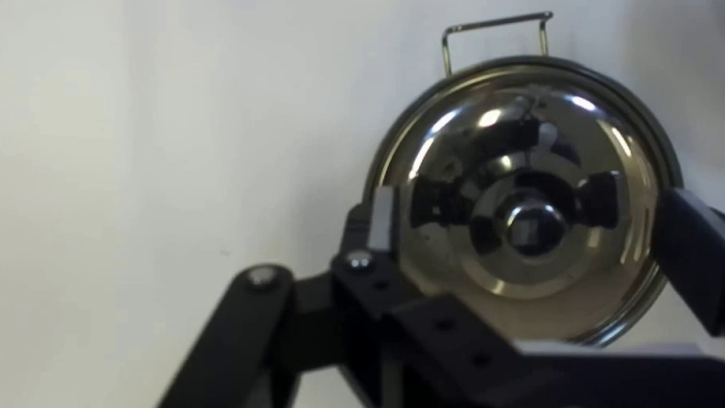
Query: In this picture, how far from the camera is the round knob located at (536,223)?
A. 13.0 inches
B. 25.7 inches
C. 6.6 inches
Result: C
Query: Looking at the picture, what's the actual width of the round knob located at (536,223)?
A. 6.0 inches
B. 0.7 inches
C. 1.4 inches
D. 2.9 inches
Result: B
